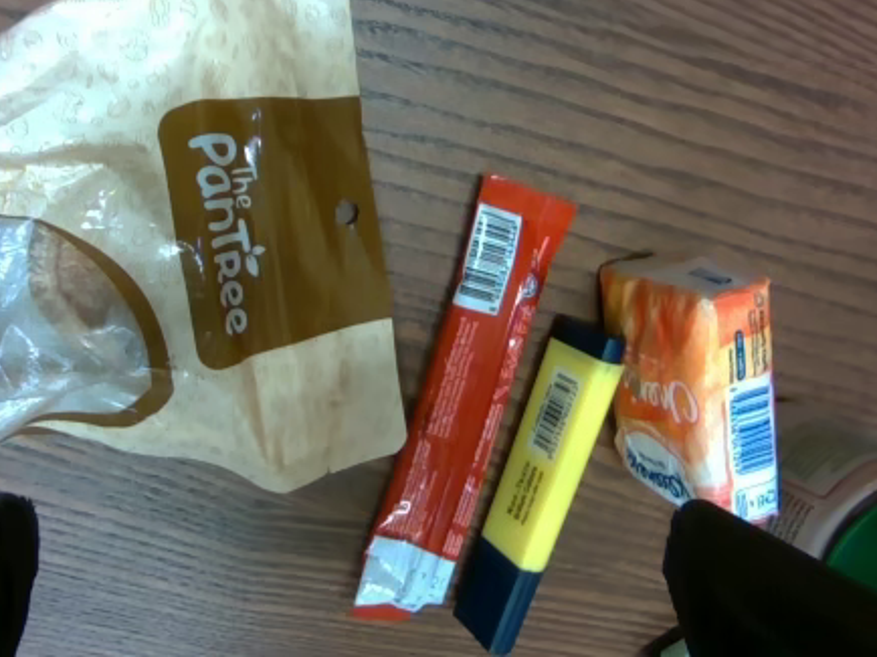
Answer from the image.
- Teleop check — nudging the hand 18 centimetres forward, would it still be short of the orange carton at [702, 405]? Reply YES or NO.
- NO
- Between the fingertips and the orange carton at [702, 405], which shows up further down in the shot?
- The fingertips are further down in the shot.
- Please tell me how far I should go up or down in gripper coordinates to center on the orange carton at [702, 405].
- Move 1.3 inches down.
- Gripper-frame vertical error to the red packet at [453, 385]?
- The TCP, moving up or down in gripper coordinates to center on the red packet at [453, 385], needs to go 1.7 inches down.
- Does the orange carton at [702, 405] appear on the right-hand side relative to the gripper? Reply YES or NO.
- YES
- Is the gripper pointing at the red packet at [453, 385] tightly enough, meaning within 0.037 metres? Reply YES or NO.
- NO
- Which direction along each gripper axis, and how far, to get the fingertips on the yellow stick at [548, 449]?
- It's 2.4 inches to the right, 2.5 inches down and 4.0 inches forward.
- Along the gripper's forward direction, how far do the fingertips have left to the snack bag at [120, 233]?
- About 3.5 inches along the axis.
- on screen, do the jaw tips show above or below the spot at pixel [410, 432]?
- In the image, the jaw tips are below the spot at pixel [410, 432].
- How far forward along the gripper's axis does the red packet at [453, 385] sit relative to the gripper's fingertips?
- Close to 4.2 inches.
